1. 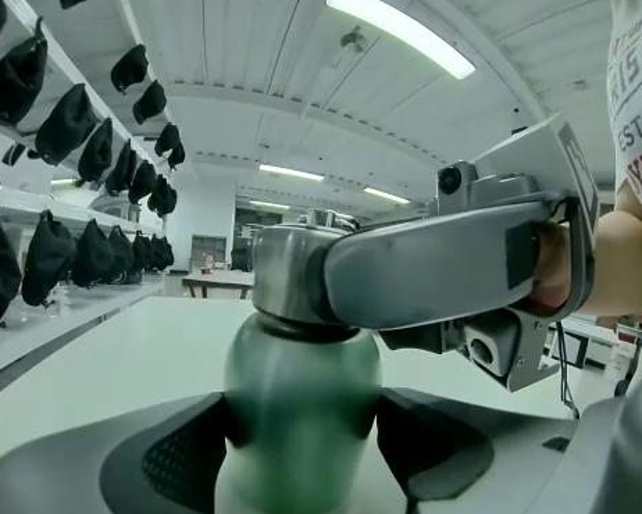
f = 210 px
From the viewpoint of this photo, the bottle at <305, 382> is 3 inches away.
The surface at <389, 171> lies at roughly 162 inches from the camera.
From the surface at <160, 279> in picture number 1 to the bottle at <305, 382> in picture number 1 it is 76 inches.
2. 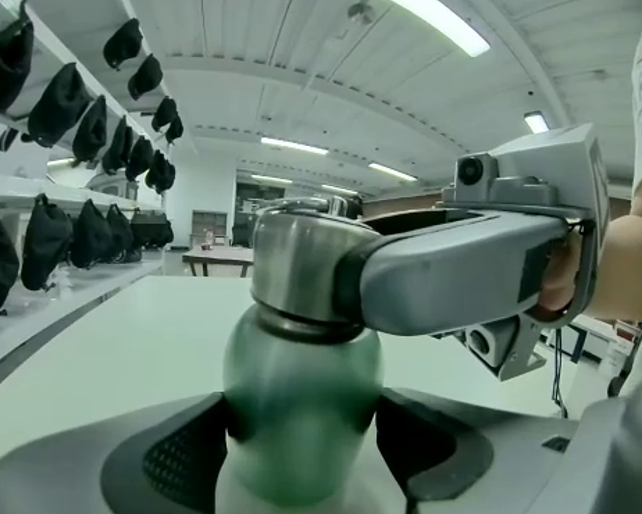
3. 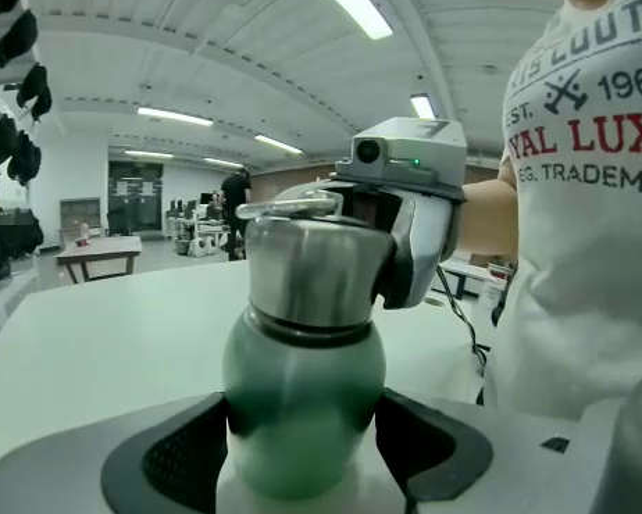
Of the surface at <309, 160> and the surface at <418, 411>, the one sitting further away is the surface at <309, 160>.
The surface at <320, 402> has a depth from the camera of 3 inches.
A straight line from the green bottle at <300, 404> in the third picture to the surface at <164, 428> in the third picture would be 2 inches long.
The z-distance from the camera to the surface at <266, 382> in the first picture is 3 inches.
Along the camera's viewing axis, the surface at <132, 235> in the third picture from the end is 38 inches out.
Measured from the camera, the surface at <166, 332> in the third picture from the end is 10 inches away.
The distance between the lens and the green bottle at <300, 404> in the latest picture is 3 inches.
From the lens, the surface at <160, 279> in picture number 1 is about 58 inches away.
